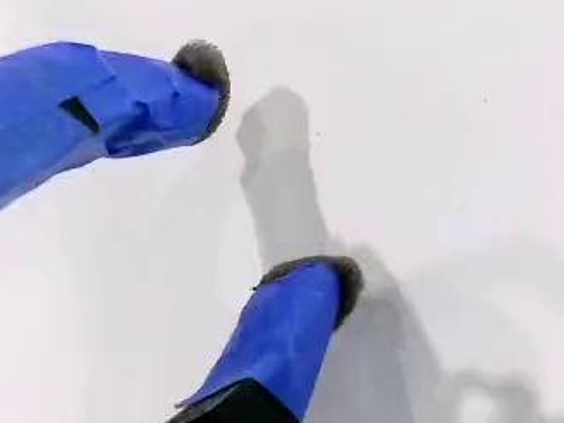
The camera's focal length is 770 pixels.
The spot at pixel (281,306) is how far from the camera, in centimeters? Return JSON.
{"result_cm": 12.4}
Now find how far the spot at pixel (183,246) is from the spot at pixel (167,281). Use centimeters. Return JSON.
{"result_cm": 1.0}
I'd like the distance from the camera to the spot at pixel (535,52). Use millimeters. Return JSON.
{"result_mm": 134}
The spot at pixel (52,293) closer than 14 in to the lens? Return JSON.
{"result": true}
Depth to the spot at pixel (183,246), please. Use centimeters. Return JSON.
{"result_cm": 19.7}
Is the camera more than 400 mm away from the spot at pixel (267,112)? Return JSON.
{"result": false}
